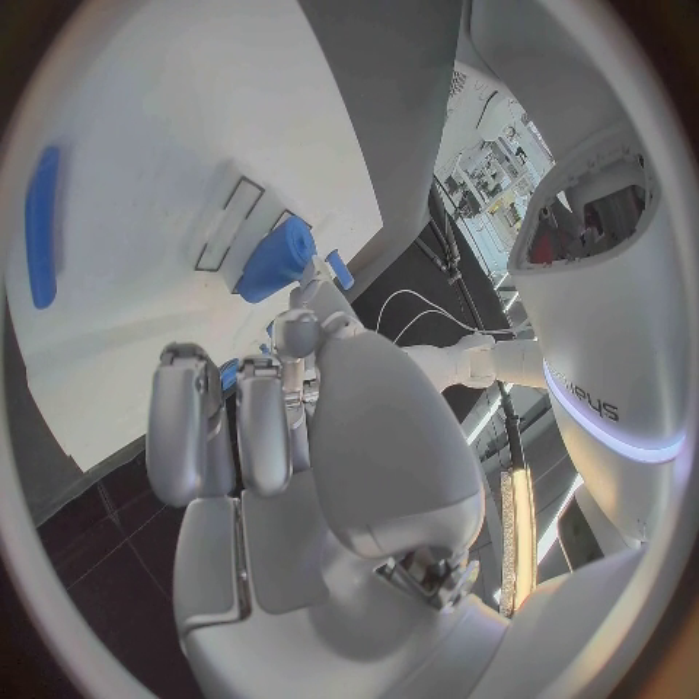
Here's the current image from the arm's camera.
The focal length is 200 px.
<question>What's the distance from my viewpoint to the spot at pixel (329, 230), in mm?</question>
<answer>About 207 mm from the camera.</answer>
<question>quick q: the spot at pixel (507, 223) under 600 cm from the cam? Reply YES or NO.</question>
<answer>YES</answer>
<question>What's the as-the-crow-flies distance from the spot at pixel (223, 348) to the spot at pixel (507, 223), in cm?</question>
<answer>I'd say 379 cm.</answer>
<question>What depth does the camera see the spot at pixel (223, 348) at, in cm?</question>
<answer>It's about 23 cm away.</answer>
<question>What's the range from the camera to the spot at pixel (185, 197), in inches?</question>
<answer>The spot at pixel (185, 197) sits about 3 in away.</answer>
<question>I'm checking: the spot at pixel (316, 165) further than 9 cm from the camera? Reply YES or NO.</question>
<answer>YES</answer>
